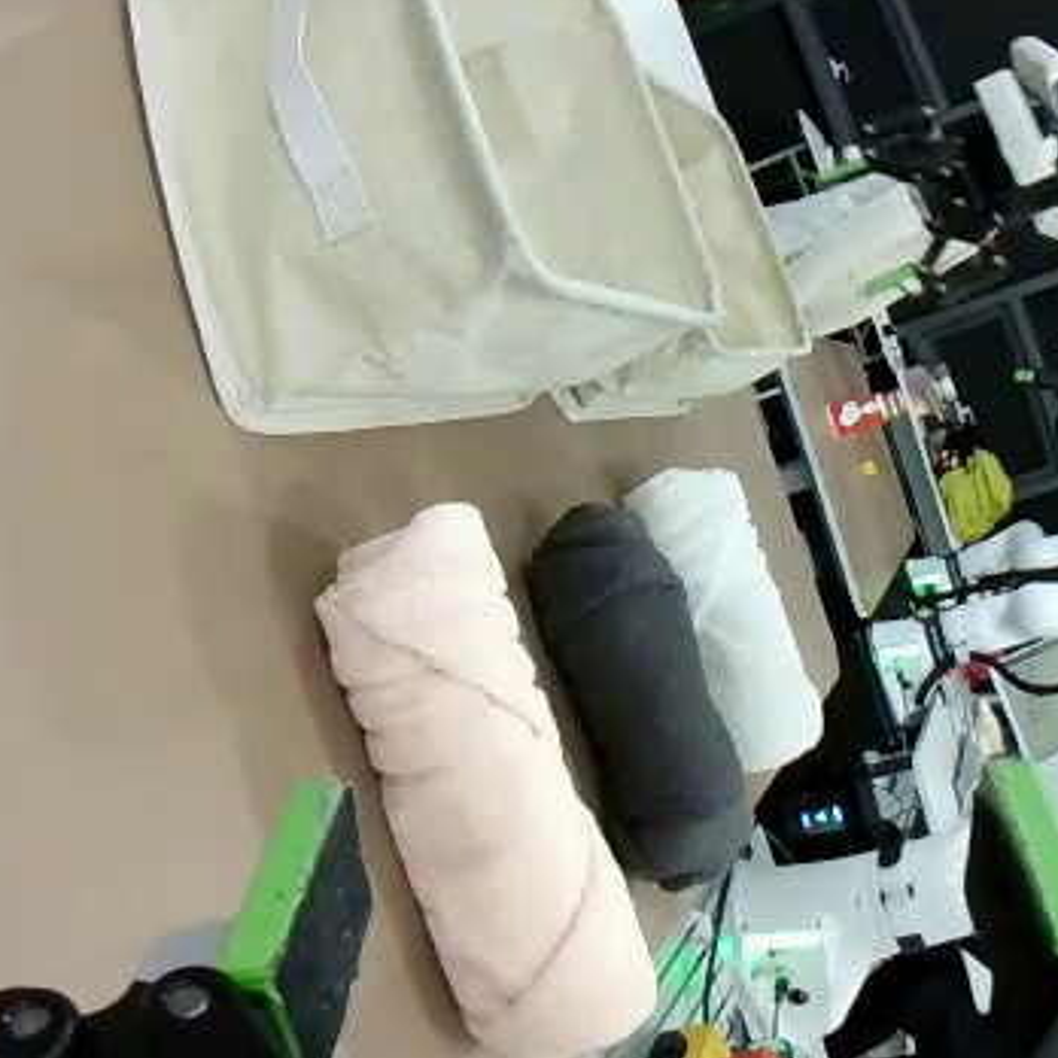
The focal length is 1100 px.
farthest of the grey towel at column 609, row 597 and the pale pink towel at column 515, row 877 = the grey towel
the grey towel at column 609, row 597 end-to-end length = 20.7 centimetres
the grey towel at column 609, row 597 - width = 6.7 centimetres
